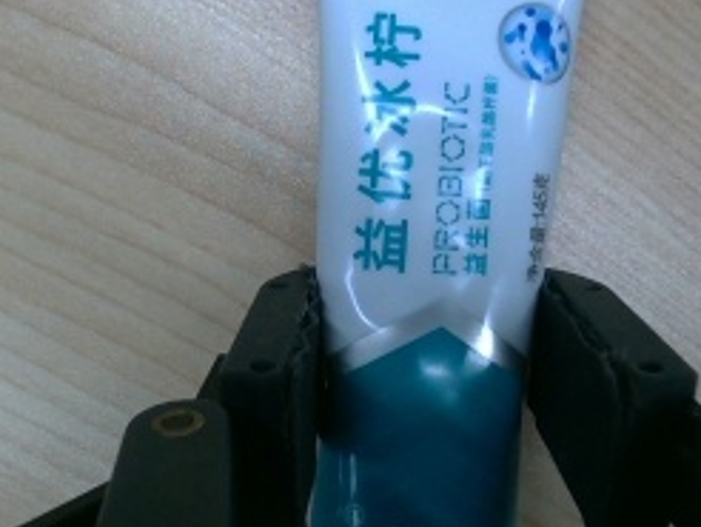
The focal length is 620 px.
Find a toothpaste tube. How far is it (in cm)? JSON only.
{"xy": [448, 9], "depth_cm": 7.9}
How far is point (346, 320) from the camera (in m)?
0.08
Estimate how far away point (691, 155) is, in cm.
10.7
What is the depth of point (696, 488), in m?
0.07
